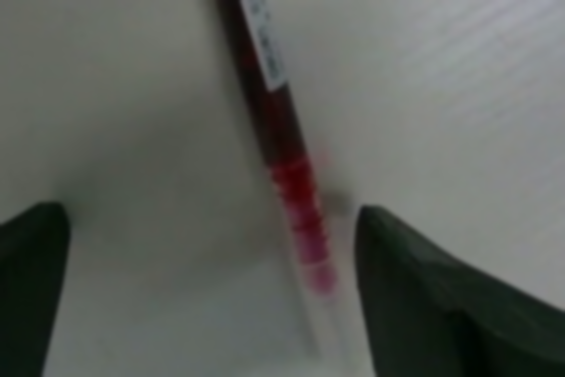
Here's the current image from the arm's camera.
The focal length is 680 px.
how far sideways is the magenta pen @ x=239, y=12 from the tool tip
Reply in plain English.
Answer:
From here, 0.7 centimetres to the right.
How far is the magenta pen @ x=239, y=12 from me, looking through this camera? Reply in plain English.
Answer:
12.6 centimetres from the camera.
